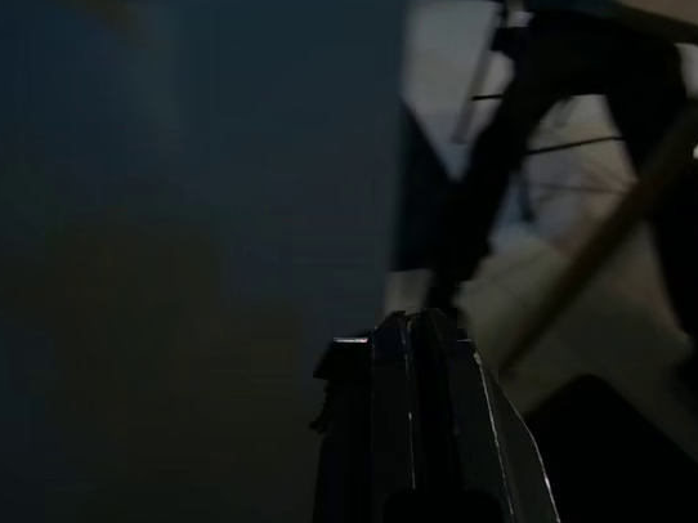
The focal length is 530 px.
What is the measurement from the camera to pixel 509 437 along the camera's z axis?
7.5 centimetres

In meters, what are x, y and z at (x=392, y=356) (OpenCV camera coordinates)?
(0.007, 0.016, 0.088)

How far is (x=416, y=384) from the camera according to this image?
0.290ft

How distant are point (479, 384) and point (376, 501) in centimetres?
2.7

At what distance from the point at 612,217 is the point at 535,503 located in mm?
779

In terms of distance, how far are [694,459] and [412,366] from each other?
1058mm

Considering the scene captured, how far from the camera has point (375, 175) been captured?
36.8 cm

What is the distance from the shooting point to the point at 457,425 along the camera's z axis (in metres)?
0.072

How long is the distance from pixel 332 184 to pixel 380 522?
30.2 cm

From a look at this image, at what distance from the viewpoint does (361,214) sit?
1.262ft

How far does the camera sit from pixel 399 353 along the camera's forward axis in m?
0.089

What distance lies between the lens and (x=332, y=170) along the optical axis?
1.126 feet

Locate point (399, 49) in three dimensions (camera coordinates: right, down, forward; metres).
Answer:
(0.031, -0.126, 0.314)

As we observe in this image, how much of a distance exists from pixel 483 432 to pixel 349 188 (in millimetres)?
299

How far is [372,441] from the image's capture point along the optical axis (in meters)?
0.070

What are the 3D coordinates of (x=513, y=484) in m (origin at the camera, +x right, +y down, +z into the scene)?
(0.022, 0.029, 0.068)

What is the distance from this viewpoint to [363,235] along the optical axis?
400 millimetres
